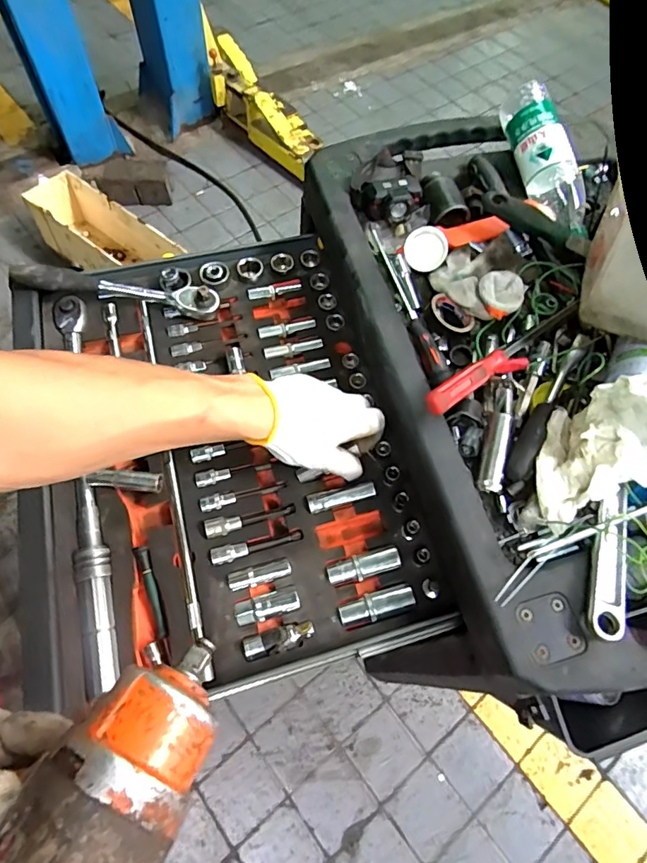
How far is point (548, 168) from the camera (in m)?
0.607
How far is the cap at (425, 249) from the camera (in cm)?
58.3
